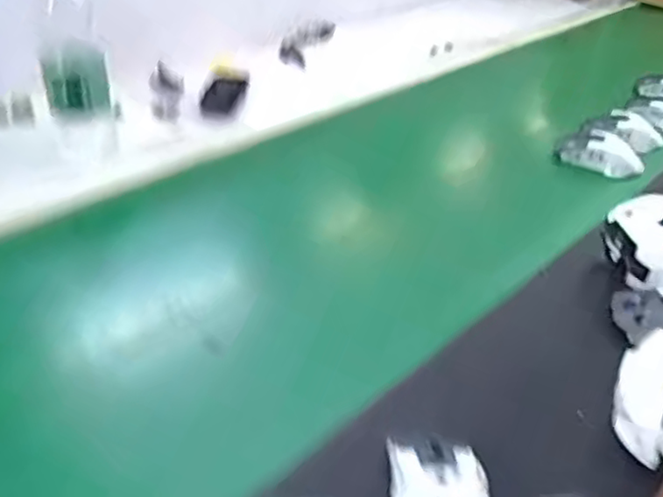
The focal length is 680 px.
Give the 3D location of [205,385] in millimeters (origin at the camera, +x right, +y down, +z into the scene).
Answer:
(-144, 159, 814)

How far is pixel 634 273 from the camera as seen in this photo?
643 millimetres

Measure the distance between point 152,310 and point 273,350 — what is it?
0.147 meters

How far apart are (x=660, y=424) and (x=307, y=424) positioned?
43.3 centimetres

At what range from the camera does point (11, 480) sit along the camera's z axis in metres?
0.763

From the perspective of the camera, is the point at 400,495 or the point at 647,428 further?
the point at 647,428

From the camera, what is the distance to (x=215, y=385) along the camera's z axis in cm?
81.5

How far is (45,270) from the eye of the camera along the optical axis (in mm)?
784

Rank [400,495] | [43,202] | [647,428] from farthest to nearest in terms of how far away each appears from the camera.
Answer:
[43,202] > [647,428] > [400,495]

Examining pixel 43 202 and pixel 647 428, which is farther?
pixel 43 202

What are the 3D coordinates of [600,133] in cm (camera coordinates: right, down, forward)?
(37.1, -15.9, 89.4)

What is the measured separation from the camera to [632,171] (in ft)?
2.855

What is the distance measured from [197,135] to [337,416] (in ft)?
1.273

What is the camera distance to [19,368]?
0.785 meters

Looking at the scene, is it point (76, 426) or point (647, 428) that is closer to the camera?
point (647, 428)

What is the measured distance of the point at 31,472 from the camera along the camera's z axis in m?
0.770

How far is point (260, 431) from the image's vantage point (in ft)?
2.678

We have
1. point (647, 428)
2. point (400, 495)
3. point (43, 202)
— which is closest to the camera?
point (400, 495)

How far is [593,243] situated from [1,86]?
3.111ft

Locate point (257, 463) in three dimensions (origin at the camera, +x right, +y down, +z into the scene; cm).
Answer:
(-8.3, 25.0, 81.1)

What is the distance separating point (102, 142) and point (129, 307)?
19.4 centimetres

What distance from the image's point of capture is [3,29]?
3.524 ft

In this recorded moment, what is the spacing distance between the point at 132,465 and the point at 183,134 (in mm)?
396
